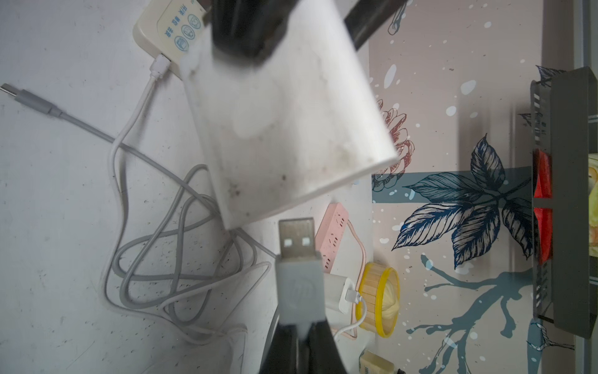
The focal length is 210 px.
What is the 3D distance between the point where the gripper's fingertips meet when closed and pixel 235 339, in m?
0.23

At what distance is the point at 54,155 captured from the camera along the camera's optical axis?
0.509 feet

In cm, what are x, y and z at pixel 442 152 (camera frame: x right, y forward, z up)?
(39.2, 57.7, 8.3)

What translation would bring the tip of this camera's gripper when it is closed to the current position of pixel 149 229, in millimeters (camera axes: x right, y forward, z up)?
(-144, 105, 11)

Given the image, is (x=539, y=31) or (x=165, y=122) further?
(x=539, y=31)

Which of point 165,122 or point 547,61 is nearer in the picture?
point 165,122

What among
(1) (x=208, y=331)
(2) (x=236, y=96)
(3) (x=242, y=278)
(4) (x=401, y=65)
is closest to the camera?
(2) (x=236, y=96)

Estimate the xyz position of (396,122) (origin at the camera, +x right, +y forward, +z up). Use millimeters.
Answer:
(293, 640, 179)

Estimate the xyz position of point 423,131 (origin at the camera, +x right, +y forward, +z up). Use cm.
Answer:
(35.3, 60.1, 14.1)

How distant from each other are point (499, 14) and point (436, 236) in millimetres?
530

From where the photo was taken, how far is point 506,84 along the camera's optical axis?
0.49 m

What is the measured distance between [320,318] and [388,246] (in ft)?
2.22

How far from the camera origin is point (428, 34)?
1.905 ft

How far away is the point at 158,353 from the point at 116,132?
0.649 feet

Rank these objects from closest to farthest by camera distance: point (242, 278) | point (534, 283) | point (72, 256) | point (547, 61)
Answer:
point (72, 256)
point (242, 278)
point (534, 283)
point (547, 61)

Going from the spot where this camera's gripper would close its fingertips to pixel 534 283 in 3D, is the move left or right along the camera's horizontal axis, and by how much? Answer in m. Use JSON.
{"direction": "right", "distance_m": 0.408}

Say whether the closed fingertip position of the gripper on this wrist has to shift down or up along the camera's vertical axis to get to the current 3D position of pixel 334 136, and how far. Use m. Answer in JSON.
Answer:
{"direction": "up", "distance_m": 0.062}

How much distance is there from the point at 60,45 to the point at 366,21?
224 millimetres

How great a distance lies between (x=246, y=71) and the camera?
6.1 centimetres

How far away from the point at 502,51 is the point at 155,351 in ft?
2.68

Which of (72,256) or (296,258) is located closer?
(296,258)

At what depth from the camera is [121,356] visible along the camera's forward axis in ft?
0.60

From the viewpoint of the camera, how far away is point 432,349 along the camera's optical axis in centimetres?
61.4

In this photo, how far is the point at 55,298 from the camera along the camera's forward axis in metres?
0.15

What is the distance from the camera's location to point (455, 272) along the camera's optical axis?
573mm

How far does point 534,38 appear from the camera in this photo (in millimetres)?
464

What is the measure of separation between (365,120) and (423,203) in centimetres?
65.8
